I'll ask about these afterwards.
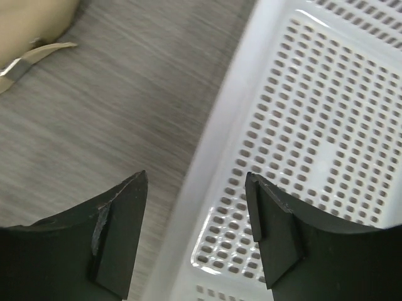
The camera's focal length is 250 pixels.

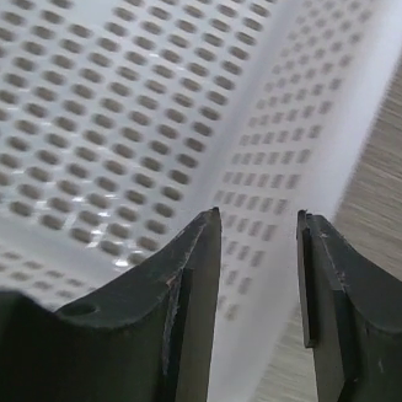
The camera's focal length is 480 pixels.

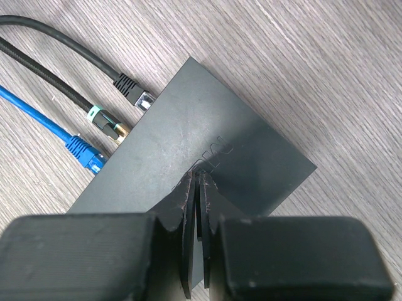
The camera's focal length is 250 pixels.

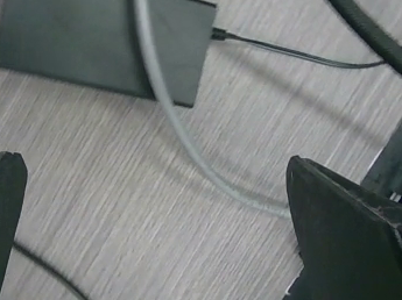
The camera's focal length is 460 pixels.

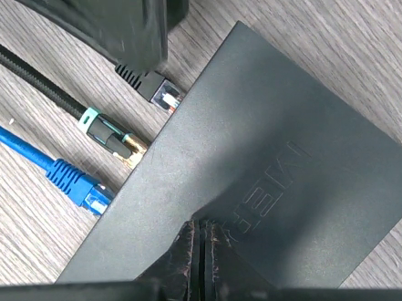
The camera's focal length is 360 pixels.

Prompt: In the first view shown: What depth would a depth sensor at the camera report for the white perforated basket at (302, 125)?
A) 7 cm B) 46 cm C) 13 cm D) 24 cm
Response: D

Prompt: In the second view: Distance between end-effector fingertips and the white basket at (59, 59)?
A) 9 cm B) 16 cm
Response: B

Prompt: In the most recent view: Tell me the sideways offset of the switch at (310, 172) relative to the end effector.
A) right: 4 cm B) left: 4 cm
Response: A

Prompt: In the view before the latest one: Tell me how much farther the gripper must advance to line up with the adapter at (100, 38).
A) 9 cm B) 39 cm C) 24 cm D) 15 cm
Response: A

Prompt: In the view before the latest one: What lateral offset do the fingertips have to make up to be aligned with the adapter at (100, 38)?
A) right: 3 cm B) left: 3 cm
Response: B

